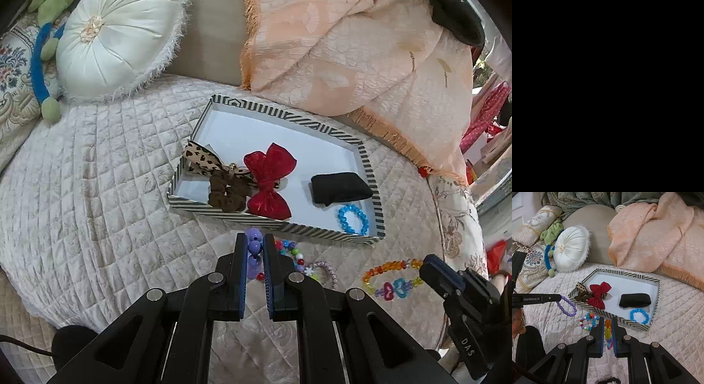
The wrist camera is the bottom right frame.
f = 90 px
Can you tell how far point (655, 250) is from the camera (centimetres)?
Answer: 36.3 centimetres
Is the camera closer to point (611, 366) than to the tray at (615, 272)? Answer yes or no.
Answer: Yes
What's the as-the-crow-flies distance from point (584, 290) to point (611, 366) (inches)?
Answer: 11.8 inches
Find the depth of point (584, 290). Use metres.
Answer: 0.375 metres
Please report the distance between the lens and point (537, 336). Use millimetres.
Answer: 248 millimetres
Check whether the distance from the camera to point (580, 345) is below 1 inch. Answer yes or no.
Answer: No
